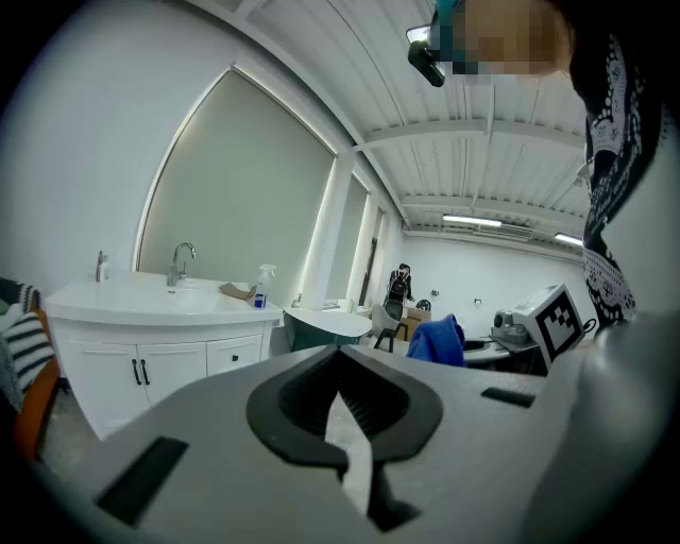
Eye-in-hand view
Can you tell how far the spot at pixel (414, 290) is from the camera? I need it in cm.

405

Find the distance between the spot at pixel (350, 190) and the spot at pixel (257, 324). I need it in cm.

228

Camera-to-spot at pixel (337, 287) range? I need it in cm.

251

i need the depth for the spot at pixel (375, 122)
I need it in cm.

156

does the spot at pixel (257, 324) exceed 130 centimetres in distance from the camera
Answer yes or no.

no

